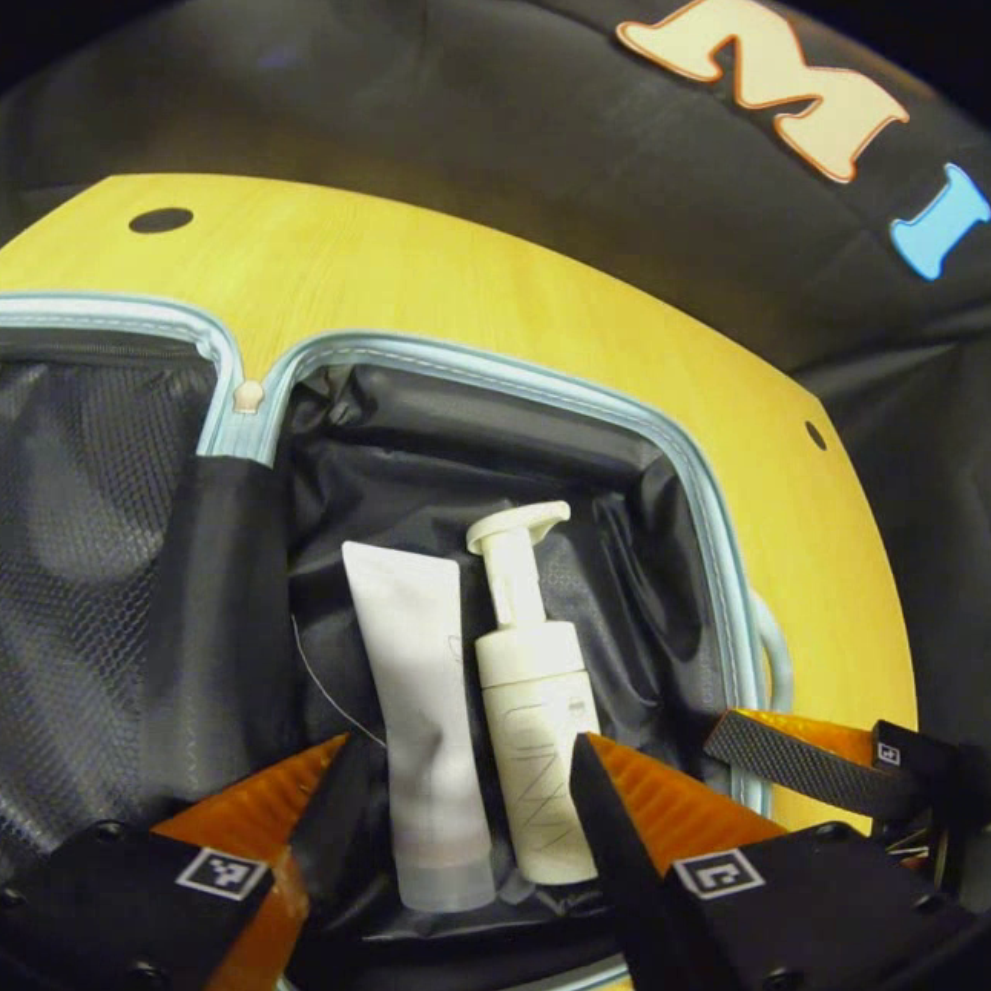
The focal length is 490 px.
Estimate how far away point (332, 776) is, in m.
0.113
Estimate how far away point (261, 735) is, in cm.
12.3
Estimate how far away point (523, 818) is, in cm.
16.2
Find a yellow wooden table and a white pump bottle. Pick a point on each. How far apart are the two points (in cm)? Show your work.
Yellow wooden table: at (437, 276), depth ≈ 34.5 cm
White pump bottle: at (537, 721), depth ≈ 17.0 cm
Difference in the image plane ≈ 32.9 cm
Depth difference = 34.5 − 17.0 = 17.5 cm
Distance = √(difference in the image plane² + depth difference²) = √(32.9² + 17.5²) = 37.3 cm
